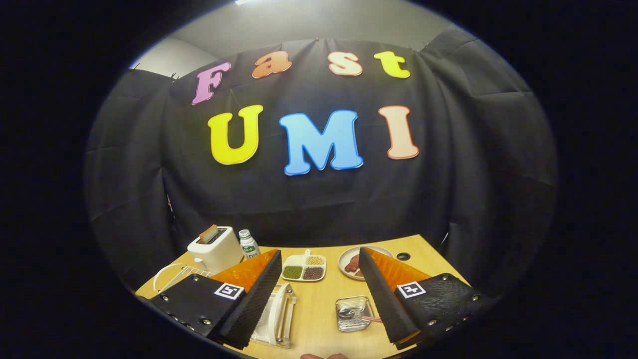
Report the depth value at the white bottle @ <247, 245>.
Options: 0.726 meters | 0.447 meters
0.447 meters
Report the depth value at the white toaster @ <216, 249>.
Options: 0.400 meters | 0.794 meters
0.400 meters
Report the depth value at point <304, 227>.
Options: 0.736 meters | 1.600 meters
0.736 meters
